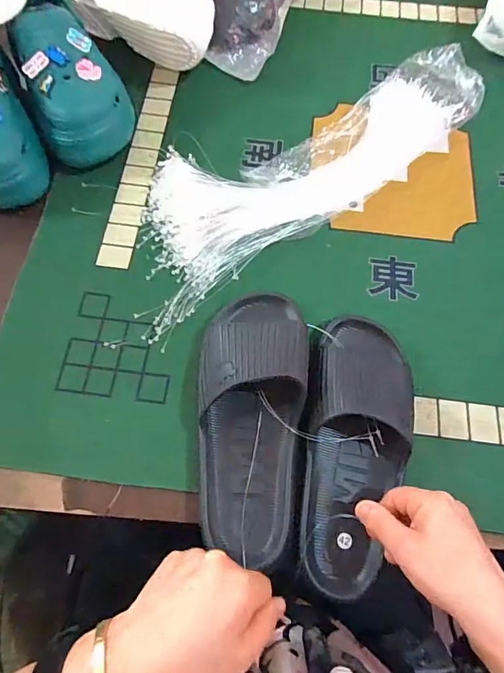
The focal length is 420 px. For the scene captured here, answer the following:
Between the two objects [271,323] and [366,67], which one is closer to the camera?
[271,323]

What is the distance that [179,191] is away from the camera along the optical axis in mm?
511

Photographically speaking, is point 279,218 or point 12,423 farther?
point 279,218

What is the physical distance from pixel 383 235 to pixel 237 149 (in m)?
0.23

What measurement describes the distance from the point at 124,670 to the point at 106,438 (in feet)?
0.69

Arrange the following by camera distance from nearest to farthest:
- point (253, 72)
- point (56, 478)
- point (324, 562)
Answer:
point (324, 562) < point (56, 478) < point (253, 72)

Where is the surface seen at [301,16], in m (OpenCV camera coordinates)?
(0.077, -0.503, 0.661)

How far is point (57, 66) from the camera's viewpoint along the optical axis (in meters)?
0.48

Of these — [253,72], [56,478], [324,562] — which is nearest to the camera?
[324,562]

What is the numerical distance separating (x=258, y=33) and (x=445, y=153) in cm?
31.8

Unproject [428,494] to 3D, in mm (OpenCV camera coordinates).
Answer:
(139, 125, 332)

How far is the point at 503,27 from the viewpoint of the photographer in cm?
60.2

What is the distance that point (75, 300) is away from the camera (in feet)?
1.56

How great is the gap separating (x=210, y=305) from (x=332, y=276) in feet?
0.49

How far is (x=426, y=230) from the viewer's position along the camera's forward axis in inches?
20.59

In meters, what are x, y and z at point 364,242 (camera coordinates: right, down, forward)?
(0.138, -0.115, 0.516)

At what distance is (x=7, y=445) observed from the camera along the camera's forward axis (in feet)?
1.37

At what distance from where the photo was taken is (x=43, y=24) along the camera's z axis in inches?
19.76

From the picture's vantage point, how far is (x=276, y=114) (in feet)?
1.95

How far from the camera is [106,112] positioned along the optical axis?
19.81 inches

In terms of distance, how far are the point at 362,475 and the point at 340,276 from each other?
0.23 meters

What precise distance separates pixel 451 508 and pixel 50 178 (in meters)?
0.56
